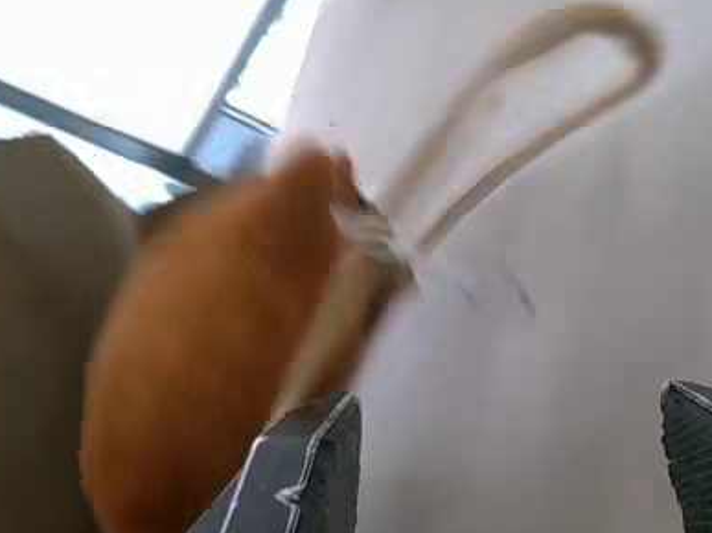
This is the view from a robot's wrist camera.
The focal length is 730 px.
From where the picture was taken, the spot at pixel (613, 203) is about 8 inches away.
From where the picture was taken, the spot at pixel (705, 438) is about 3 inches away.
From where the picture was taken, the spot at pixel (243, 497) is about 3 inches away.
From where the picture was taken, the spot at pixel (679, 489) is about 4 inches away.
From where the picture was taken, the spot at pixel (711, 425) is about 3 inches away.
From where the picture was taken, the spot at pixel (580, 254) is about 8 inches away.
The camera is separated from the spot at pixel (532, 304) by 8 inches.
